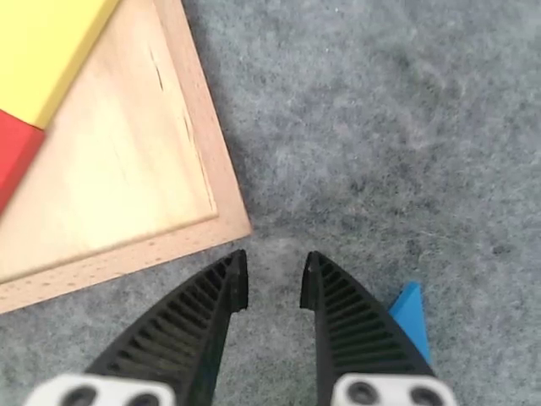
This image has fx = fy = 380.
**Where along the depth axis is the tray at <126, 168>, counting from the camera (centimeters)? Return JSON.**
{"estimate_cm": 14.7}

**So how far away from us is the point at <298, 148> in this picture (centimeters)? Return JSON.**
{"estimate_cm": 15.6}

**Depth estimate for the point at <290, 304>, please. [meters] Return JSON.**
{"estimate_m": 0.154}

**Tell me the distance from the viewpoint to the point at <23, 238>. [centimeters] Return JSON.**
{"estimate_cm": 14.3}

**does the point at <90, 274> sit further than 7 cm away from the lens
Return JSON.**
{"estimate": true}

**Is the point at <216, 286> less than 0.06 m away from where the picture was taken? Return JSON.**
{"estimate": false}

